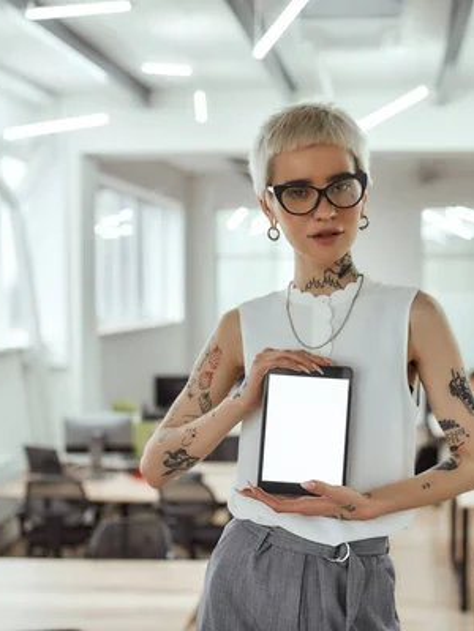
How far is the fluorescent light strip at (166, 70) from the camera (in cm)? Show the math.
Endpoints: (141, 68), (192, 70)
Real size: about 30.5 cm
Size in pixels = sqrt((192 - 141)^2 + (70 - 68)^2) = 51 px
Focal length: about 870 px
Distance = focal length * real size / size in pixels = 870 * 30.5 / 51 = 520.3 cm
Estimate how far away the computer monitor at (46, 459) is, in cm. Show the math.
Endpoints: (27, 461), (61, 461)
Real size: about 26.2 cm
Size in pixels = 61 - 27 = 34 px
Distance = focal length * real size / size in pixels = 870 * 26.2 / 34 = 670.4 cm
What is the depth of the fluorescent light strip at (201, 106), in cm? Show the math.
Endpoints: (199, 90), (201, 123)
Real size: about 22.8 cm
Size in pixels = sqrt((201 - 199)^2 + (123 - 90)^2) = 33 px
Distance = focal length * real size / size in pixels = 870 * 22.8 / 33 = 601.1 cm
